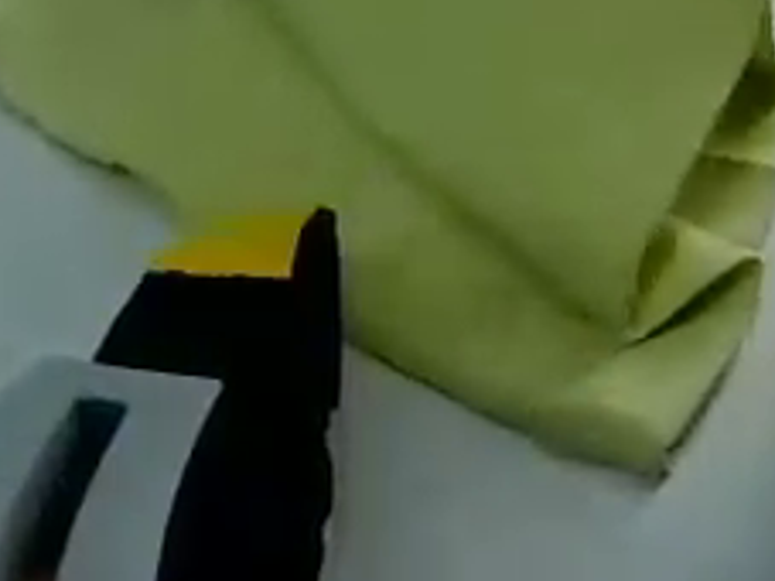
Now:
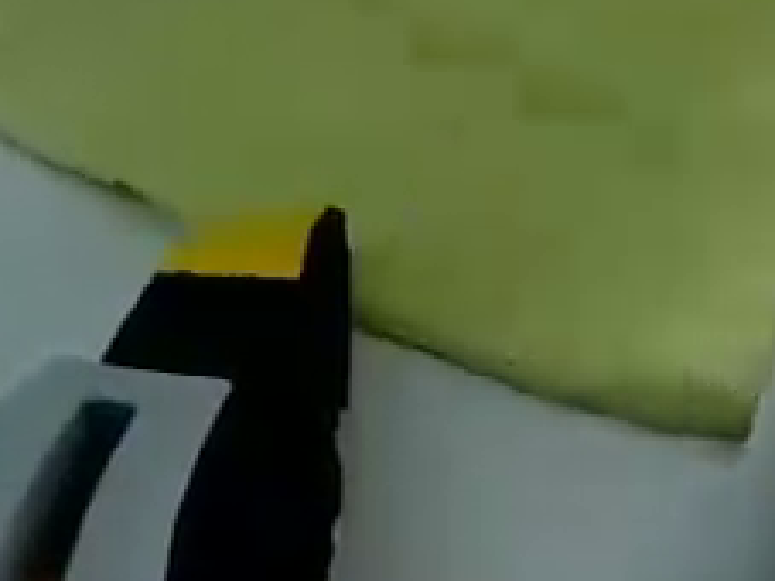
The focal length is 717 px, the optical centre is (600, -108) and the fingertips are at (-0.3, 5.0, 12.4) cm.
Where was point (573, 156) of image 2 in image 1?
[550, 176]
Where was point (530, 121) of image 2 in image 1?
[513, 140]
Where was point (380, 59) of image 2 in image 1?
[380, 68]
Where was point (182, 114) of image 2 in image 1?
[196, 117]
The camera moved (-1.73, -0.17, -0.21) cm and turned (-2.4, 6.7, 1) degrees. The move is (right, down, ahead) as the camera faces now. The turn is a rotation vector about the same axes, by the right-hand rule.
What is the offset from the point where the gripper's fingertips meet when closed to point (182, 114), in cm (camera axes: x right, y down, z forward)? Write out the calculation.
In image 1: (196, 117)
Lens distortion: large, but it mostly cancels out here
With the camera's turn undone = (196, 117) rotated by (2.4, -6.7, -1) degrees = (88, 109)
Parallax in x = 88 − 182 = -94 px
Pixels from centre = 88 − 600 = -512 px
Depth = (focal length × move right − pixels from centre × move ahead) / parallax = (717 × (-1.73) − (-512) × (-0.21)) / (-94) = (-1240.41 − 107.52) / (-94) = -1347.93 / (-94) = 14.3 cm
Right of the camera ≈ -9.9 cm
Down from the camera ≈ 5.3 cm
From the fingertips = (right, down, depth) − fingertips = (-9.9, 5.3, 14.3) − (-0.3, 5.0, 12.4) = (-9.6, 0.3, 1.9) cm
If I closed now, would that point be between the fingertips? no
